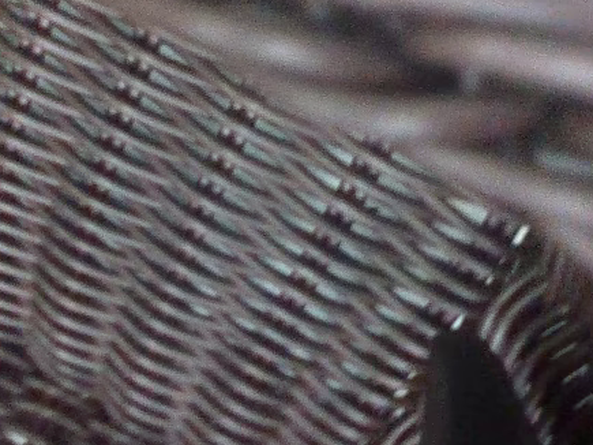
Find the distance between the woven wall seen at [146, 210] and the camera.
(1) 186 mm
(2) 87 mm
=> (1)
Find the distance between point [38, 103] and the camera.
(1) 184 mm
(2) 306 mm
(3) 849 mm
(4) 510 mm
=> (1)
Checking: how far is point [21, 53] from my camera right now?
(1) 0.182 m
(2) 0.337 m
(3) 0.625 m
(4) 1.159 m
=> (1)
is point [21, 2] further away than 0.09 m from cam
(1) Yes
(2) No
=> (1)
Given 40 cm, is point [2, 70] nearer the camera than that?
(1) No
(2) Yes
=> (2)
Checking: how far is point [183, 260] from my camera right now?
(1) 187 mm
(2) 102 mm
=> (1)
